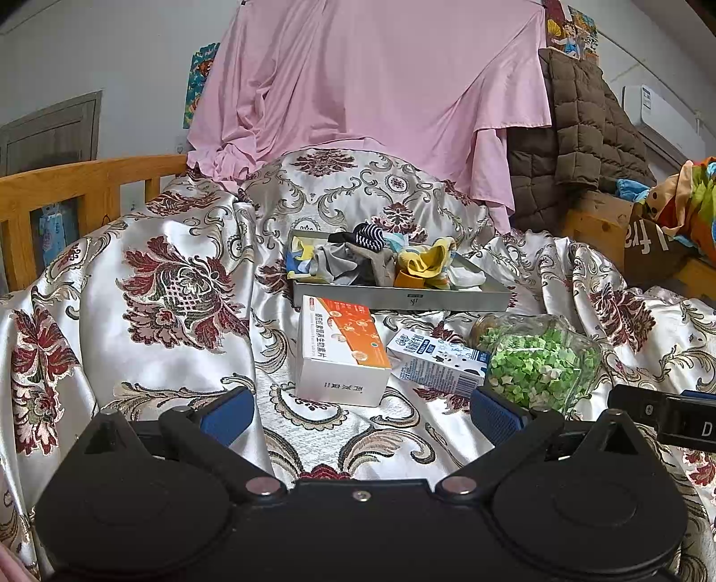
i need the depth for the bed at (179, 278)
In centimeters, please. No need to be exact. 29cm
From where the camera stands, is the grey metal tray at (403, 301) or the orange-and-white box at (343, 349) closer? The orange-and-white box
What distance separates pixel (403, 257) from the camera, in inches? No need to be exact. 20in
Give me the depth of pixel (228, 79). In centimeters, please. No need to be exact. 95cm
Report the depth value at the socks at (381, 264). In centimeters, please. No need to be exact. 48cm
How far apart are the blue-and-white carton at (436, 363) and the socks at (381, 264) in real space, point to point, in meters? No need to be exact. 0.19m
